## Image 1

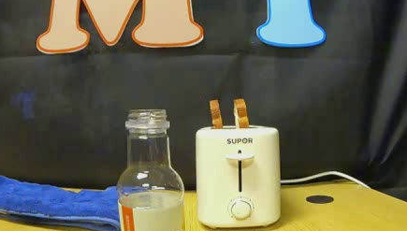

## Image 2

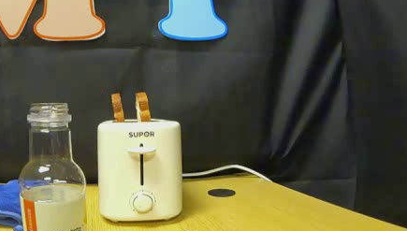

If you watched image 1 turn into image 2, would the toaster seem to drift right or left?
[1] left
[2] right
1
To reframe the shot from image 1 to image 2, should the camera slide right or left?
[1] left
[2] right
2
